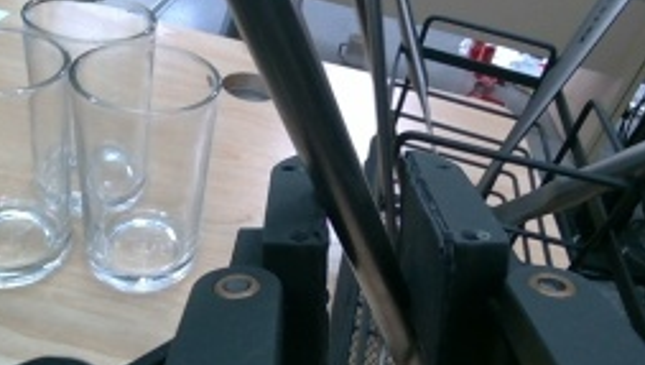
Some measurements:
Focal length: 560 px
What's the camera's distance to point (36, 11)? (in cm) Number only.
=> 26.6
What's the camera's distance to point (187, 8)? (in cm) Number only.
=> 220.3
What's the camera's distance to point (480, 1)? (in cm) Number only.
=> 160.4
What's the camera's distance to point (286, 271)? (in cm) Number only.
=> 7.6
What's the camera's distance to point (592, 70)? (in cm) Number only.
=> 170.7
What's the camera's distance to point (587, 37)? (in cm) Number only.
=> 25.3
